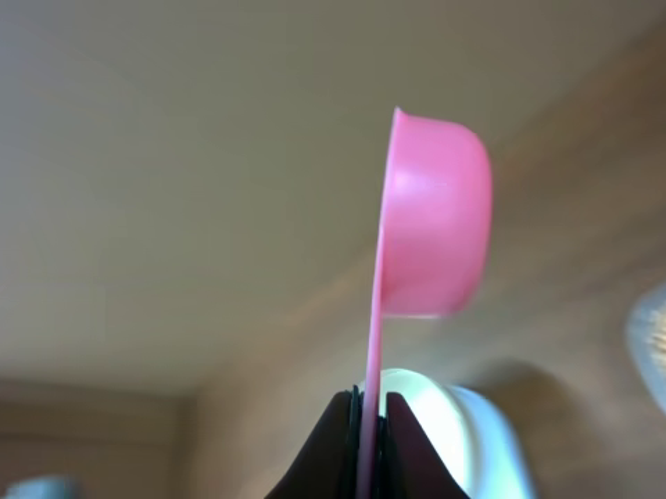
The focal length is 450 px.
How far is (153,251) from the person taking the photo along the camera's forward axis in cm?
67.2

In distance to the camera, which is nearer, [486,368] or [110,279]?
[486,368]

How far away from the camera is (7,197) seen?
0.560 m

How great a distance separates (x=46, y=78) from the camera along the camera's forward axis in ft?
1.464

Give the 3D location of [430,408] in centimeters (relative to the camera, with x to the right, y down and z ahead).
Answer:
(11.0, 17.7, 49.2)

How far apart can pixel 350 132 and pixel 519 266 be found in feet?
0.836

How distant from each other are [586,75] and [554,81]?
0.128 ft

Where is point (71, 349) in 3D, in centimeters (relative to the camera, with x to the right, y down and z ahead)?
(-48.3, 18.7, 87.3)

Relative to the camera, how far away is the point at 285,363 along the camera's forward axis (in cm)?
83.9

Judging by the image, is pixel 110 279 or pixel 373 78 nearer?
pixel 373 78

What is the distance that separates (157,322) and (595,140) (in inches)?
29.36

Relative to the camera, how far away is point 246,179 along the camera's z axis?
0.578m

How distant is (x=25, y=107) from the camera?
0.469 metres

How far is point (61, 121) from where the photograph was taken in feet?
1.589

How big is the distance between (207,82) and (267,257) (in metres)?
0.311

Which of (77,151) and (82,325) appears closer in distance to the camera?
(77,151)

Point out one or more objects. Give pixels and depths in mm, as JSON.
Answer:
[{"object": "pink plastic scoop", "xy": [433, 221], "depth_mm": 99}]

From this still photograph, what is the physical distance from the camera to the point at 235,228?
653 mm
